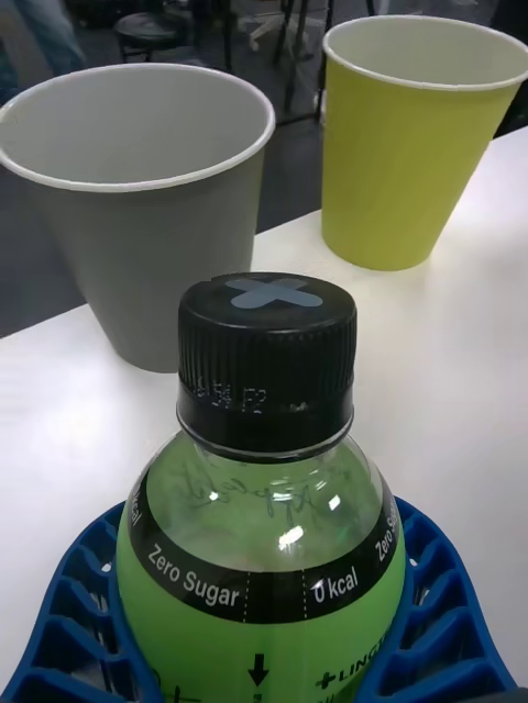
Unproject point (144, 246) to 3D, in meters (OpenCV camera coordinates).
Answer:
(-0.082, -0.075, 0.302)

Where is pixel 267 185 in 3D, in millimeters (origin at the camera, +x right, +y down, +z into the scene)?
(29, -815, 2079)

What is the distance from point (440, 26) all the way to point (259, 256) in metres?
0.33

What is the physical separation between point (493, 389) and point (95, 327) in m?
0.44

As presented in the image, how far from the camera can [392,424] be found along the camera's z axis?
42.5cm

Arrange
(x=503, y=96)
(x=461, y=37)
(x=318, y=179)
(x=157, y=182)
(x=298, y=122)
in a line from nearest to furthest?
(x=157, y=182) → (x=503, y=96) → (x=461, y=37) → (x=318, y=179) → (x=298, y=122)

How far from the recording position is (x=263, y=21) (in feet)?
10.97

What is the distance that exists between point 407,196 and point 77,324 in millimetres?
395

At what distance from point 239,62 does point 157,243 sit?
3373mm

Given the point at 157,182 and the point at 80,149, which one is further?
the point at 80,149

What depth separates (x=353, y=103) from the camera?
414 millimetres

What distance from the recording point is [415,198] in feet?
1.54

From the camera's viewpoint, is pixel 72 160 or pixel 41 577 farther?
pixel 72 160

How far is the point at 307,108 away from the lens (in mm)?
2534

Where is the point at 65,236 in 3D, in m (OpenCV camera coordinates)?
(-0.142, -0.085, 0.311)

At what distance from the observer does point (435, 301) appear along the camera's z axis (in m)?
0.53

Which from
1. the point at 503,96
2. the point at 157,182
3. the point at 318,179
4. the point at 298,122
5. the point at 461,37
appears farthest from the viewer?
the point at 298,122

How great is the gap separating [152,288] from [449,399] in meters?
0.31

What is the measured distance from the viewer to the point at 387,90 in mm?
383

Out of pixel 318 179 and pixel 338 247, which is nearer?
pixel 338 247

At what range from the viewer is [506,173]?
0.72 m

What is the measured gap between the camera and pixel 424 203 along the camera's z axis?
47.7cm

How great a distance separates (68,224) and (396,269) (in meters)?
0.41
